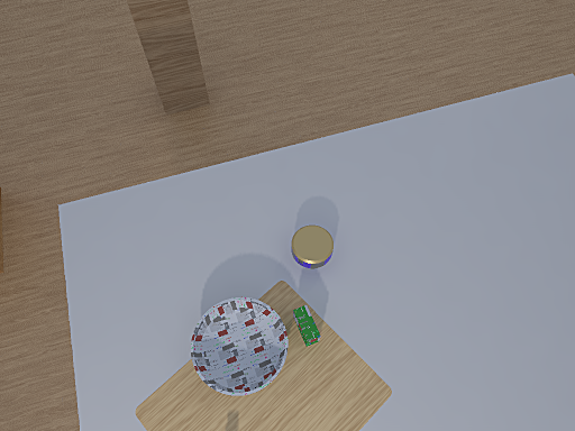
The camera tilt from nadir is 28°.
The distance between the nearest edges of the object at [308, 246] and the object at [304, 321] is 3 inches.
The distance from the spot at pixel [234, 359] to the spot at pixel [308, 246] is 10 inches.
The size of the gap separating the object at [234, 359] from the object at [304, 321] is 1 inch.
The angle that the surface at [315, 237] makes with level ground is 0°.
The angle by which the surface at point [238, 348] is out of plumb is 90°.
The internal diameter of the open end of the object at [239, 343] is 6 inches.
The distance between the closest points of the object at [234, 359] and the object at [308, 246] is 5 inches.
